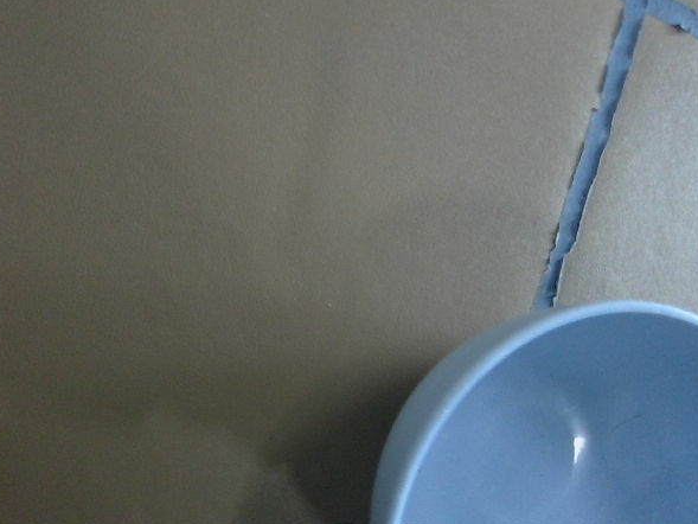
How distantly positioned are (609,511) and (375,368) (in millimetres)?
99

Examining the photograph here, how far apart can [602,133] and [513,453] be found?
127 mm

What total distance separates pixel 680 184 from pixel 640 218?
0.94 inches

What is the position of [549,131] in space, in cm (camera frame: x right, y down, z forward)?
(7.6, -5.0, 21.2)

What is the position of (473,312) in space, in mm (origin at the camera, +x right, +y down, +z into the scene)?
(47, 19, 207)

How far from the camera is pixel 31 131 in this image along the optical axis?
169 millimetres

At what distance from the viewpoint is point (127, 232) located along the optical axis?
6.95 inches

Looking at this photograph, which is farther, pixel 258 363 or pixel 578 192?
pixel 578 192

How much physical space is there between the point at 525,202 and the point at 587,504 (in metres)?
0.113

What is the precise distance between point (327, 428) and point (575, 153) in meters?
0.140

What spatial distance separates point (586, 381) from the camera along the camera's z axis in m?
0.193

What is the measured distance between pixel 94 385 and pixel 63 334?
0.019 m

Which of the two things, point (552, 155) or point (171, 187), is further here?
point (552, 155)

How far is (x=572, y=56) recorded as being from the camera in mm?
213

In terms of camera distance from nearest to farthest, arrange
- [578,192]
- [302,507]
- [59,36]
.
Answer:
[59,36]
[302,507]
[578,192]

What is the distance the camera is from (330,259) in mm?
193

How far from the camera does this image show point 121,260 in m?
0.177

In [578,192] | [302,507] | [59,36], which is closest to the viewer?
[59,36]

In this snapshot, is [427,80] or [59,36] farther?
[427,80]

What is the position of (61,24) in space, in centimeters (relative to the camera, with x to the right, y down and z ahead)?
(-8.9, -7.4, 17.0)

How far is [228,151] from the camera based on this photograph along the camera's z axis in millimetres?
183

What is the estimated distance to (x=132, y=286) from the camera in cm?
17.8

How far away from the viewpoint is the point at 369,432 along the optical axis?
199 mm
